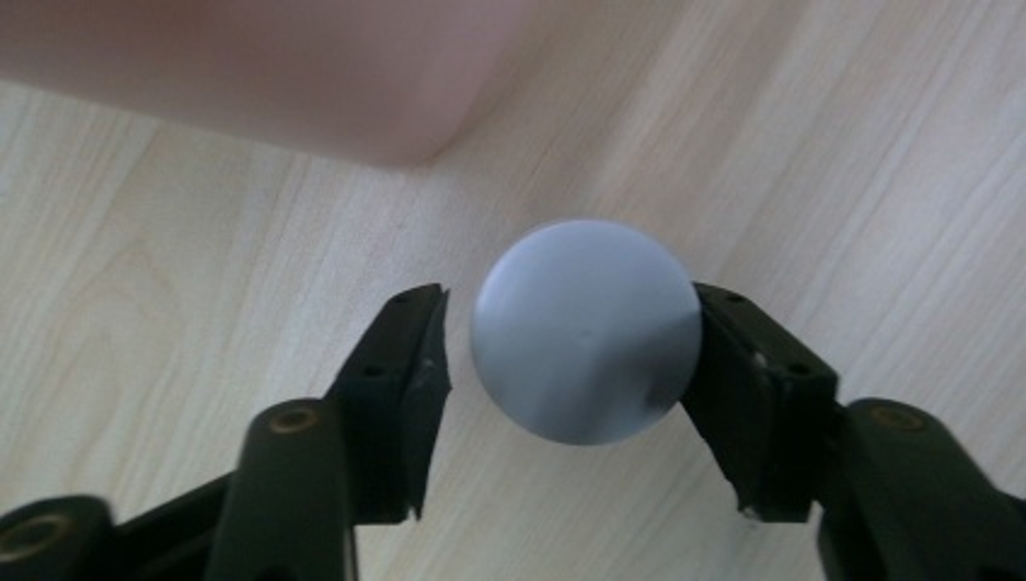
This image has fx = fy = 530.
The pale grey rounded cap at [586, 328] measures 0.039 meters across.
